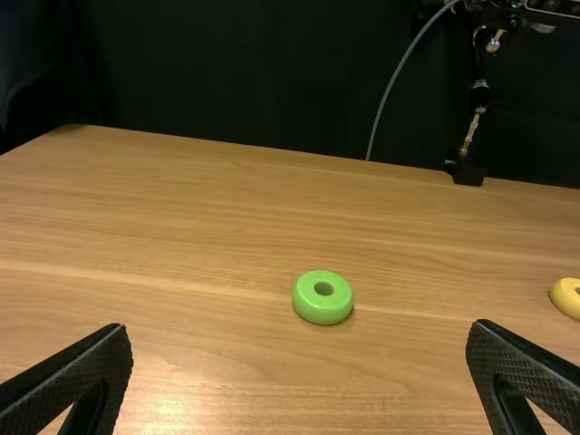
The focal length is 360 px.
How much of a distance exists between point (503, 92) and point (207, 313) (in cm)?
66.5

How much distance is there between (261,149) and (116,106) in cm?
33.5

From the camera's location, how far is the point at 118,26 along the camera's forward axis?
0.626 m

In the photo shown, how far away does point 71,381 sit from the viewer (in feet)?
0.205

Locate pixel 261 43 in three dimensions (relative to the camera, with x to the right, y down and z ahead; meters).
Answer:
(-0.056, -0.307, 0.626)

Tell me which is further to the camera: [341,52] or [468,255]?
[341,52]

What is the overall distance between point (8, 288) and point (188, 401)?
18.3 centimetres

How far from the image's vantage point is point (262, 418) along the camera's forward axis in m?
0.220

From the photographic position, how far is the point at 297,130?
0.706m

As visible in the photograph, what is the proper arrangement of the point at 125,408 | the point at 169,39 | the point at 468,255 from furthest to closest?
the point at 169,39 → the point at 468,255 → the point at 125,408

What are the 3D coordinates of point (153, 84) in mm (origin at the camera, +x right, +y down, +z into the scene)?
(-267, -251, 675)

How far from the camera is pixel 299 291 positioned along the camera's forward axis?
0.965 feet

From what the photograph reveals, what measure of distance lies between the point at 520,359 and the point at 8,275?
0.362 meters

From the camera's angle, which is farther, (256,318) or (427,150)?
(427,150)

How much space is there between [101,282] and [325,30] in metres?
0.536

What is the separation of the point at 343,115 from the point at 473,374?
0.649 metres

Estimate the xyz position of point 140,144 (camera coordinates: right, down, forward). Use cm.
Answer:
(-23.8, -11.2, 55.3)

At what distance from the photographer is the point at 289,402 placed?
23.0 centimetres

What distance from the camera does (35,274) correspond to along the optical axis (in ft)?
0.980

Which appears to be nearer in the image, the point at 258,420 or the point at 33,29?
the point at 258,420

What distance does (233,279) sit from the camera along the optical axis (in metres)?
0.323

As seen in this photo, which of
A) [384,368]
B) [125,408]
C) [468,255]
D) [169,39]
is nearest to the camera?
[125,408]

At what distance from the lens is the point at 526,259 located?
411 millimetres
